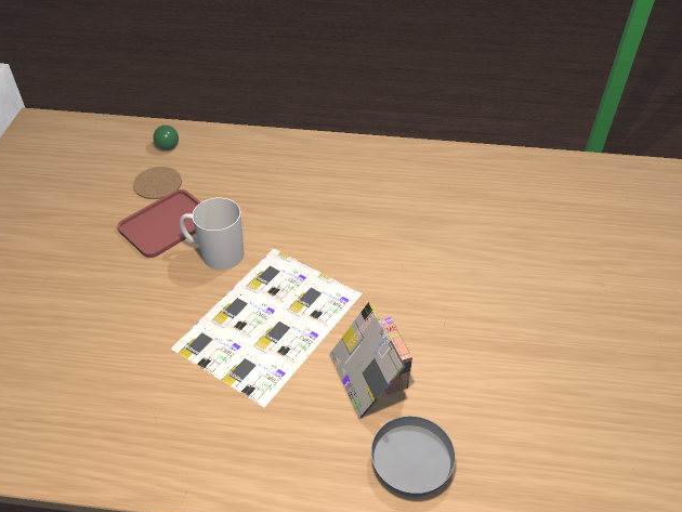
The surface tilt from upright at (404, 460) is 90°.
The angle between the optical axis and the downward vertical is 43°.
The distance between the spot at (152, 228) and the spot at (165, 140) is 24.8 centimetres.
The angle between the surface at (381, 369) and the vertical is 32°.
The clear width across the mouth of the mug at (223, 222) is 8.7 centimetres.
